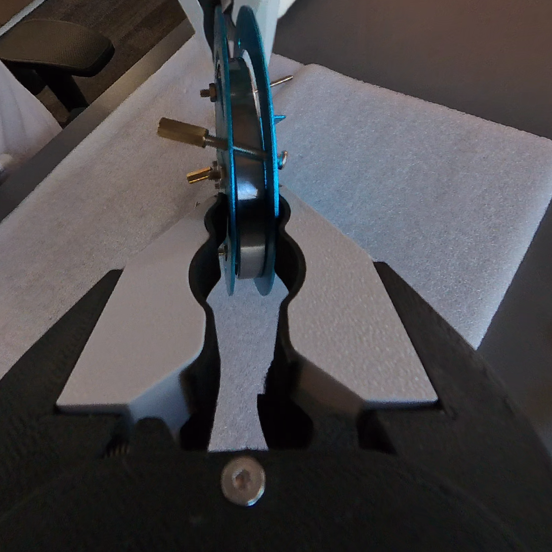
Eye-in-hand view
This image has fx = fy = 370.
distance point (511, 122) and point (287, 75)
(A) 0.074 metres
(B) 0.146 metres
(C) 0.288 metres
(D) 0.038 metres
(B) 0.146 metres

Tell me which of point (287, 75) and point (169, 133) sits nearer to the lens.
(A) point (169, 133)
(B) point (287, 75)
(A) point (169, 133)

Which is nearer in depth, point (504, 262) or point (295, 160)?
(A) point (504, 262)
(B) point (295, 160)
(A) point (504, 262)

